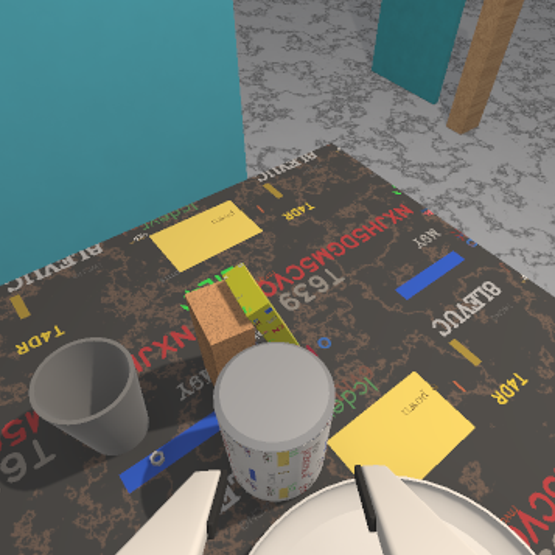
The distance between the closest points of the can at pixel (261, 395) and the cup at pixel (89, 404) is 6.1 centimeters.
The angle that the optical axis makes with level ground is 48°.
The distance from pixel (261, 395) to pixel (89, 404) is 17.1 centimeters.
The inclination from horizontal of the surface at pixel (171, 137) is 90°.
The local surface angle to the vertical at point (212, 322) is 89°.
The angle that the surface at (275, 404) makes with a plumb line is 90°.
